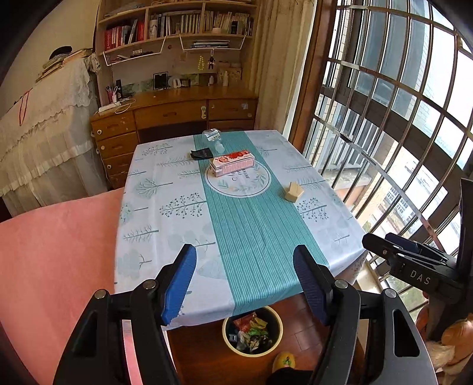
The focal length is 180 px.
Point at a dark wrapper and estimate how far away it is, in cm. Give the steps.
Position in the image: (202, 154)
Opposite edges: (191, 156), (212, 152)
Span in the image = √((212 − 191)² + (156 − 152)²) = 21 px
Real span ≈ 7.3 cm
Depth = focal length × real span ÷ span in the image = 180 × 7.3 ÷ 21 = 62.6 cm
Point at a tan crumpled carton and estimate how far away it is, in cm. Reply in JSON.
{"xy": [293, 192], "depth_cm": 48.3}
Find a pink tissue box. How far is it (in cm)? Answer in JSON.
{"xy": [232, 162], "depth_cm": 53.3}
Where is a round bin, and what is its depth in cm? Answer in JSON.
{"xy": [252, 331], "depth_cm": 65.5}
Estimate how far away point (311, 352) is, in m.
0.649
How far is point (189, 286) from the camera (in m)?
0.311
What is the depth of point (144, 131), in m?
1.021
